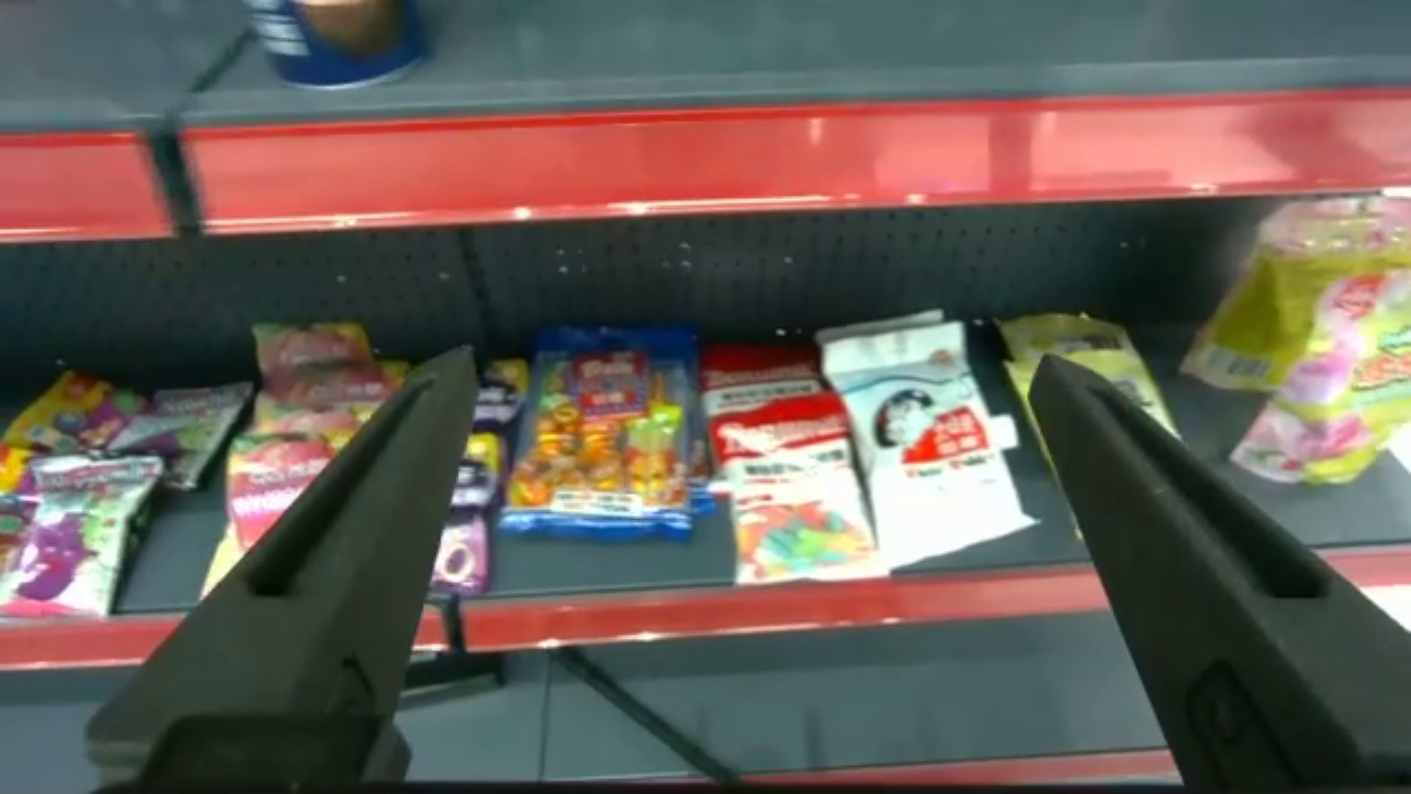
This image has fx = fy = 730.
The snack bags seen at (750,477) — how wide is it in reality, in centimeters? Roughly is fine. 11 cm
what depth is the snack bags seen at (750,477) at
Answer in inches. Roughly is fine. 24 in
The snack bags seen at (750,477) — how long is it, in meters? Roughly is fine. 0.16 m
